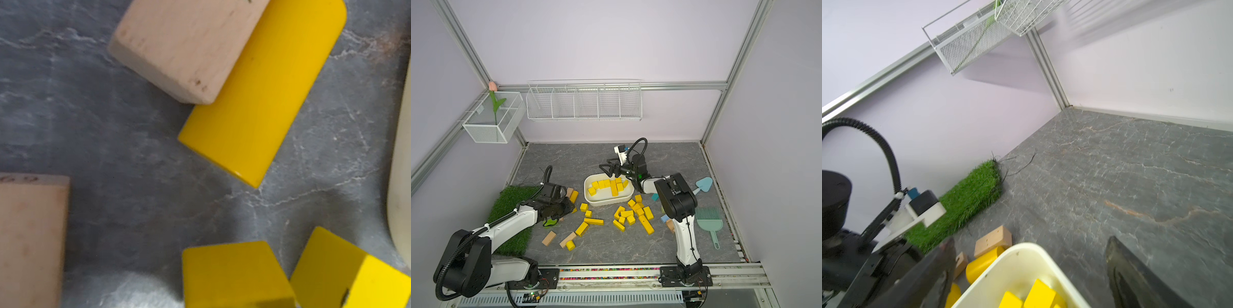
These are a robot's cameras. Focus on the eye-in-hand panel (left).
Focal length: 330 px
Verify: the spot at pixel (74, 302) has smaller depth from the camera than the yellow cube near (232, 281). Nope.
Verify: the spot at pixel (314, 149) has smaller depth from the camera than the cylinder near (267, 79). Nope.
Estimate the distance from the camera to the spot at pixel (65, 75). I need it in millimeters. 104 millimeters.
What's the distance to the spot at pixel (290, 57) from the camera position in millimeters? 98 millimeters.
